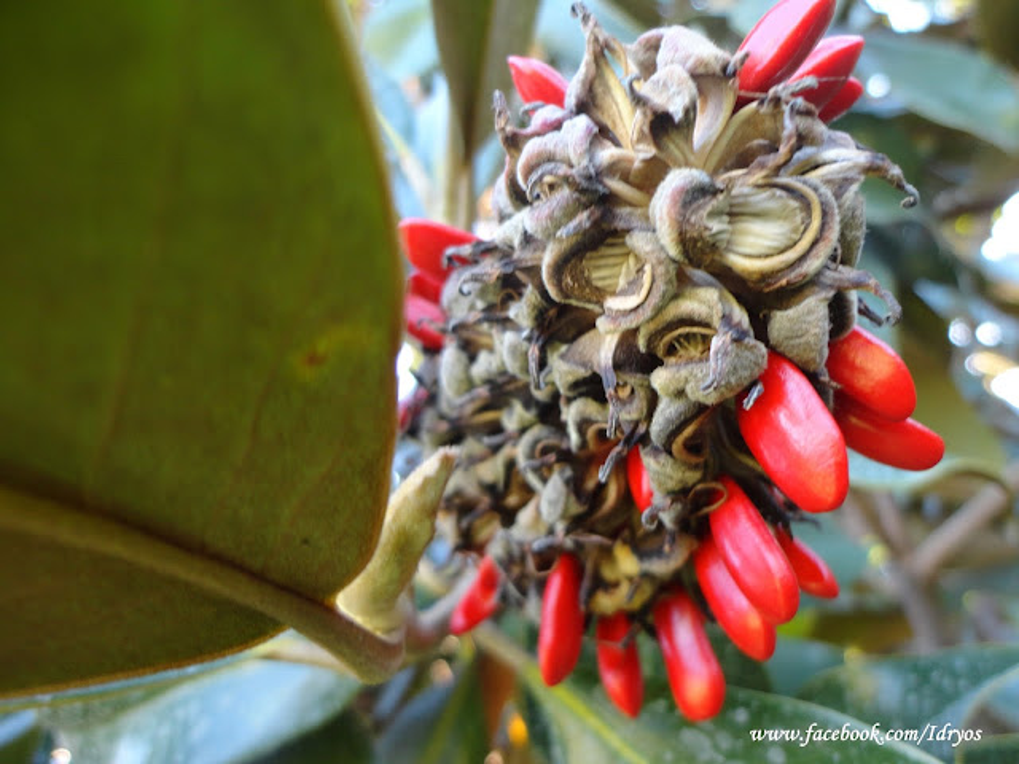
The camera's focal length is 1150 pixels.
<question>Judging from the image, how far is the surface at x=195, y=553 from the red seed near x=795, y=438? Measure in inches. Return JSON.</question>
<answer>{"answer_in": 1.7}</answer>
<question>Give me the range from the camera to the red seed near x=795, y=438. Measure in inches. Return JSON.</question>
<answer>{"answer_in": 3.2}</answer>
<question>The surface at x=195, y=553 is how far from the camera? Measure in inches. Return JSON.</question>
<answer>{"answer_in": 3.0}</answer>
